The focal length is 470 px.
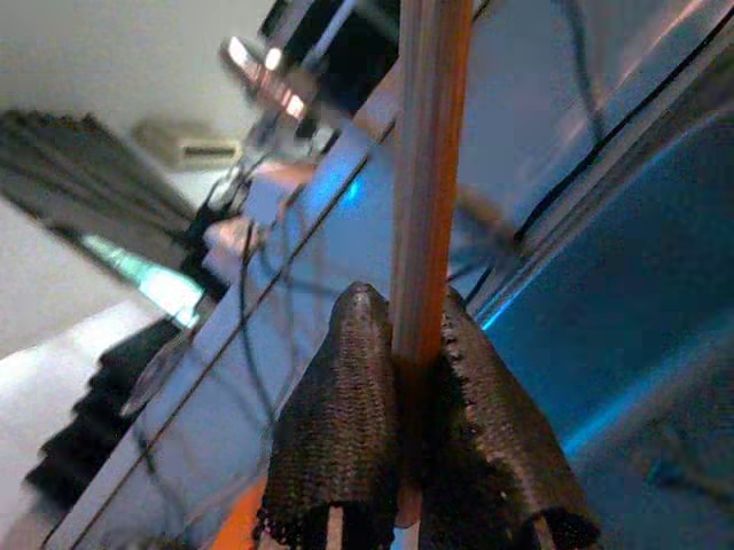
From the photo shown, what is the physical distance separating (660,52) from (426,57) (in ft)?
1.699

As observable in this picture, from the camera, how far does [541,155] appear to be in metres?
0.499

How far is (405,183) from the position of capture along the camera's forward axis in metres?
0.070

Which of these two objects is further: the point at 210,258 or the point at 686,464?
the point at 210,258

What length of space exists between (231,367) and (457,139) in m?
0.599

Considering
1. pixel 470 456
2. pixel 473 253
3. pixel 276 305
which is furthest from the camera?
pixel 276 305

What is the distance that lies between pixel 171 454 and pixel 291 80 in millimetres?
607

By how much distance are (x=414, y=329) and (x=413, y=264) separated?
1.0cm

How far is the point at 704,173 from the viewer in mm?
372

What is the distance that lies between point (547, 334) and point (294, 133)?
1.045ft

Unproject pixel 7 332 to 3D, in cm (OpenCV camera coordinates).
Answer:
(-84.7, 15.1, 107.7)

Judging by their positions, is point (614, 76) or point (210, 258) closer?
point (614, 76)

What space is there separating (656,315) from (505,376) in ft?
1.427

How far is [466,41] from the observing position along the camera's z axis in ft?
0.215

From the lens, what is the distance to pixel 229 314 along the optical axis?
1.894 ft

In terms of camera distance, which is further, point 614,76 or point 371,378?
point 614,76

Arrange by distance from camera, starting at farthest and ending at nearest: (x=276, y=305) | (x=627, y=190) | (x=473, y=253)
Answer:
(x=276, y=305), (x=473, y=253), (x=627, y=190)

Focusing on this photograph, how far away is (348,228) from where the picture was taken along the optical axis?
1.777ft

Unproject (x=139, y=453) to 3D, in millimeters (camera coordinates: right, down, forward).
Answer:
(-329, 269, 663)

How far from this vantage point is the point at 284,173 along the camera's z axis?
1.690 feet

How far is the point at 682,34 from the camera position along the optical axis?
44.5cm

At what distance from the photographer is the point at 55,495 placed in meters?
0.776

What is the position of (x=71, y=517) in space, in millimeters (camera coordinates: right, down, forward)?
(-471, 399, 731)
